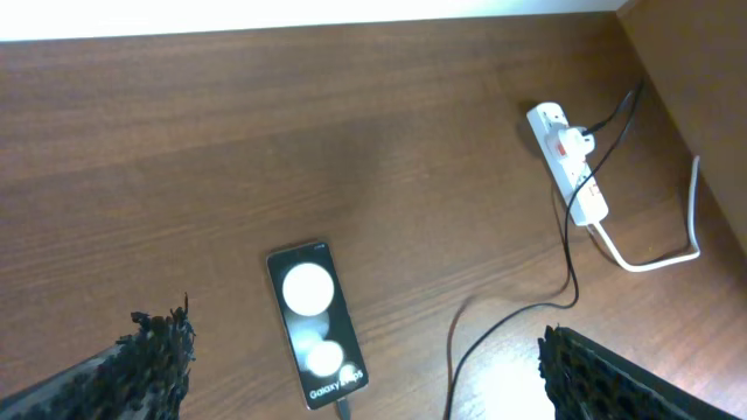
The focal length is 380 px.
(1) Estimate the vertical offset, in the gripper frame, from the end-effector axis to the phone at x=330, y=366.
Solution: Down: 25.1 cm
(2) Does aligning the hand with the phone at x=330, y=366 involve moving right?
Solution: No
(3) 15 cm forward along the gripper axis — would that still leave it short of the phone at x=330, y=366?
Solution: Yes
